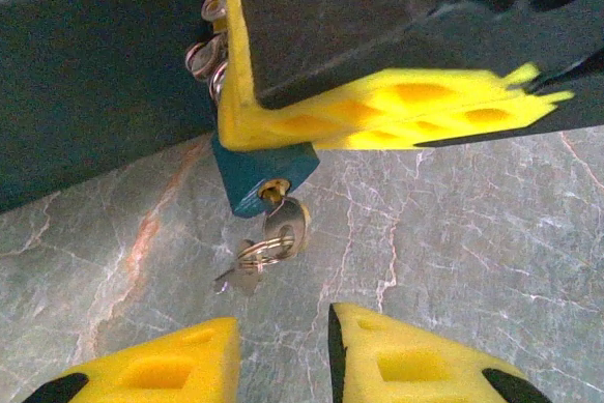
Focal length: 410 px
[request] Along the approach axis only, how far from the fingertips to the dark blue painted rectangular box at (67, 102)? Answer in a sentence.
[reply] In the gripper's forward direction, the gap from the tips to the dark blue painted rectangular box at (67, 102) measures 2.2 centimeters.
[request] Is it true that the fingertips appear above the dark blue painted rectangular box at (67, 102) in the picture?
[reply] No.
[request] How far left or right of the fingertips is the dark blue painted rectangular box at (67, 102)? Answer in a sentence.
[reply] For the fingers to line up with the dark blue painted rectangular box at (67, 102), the hand should shift 5.1 centimeters to the left.
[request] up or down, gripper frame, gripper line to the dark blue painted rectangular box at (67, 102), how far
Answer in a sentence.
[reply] On the wrist cam picture, the dark blue painted rectangular box at (67, 102) is away from where the fingers aim, vertically, by 4.6 centimeters up.
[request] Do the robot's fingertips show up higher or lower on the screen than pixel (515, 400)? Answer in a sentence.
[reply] In the picture, the robot's fingertips appear higher than pixel (515, 400).
